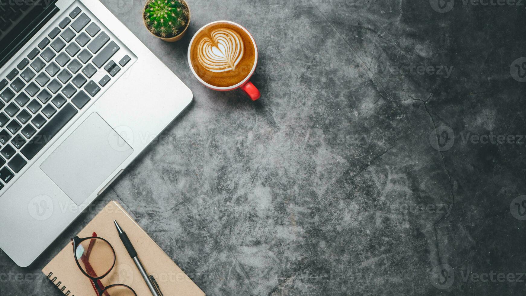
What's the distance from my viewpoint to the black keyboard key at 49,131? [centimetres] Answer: 50.2 centimeters
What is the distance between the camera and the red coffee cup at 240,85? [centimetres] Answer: 51.9 centimeters
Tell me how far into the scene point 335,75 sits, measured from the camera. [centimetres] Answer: 57.9 centimeters
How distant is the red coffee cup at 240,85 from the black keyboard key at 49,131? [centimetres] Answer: 26.5 centimeters
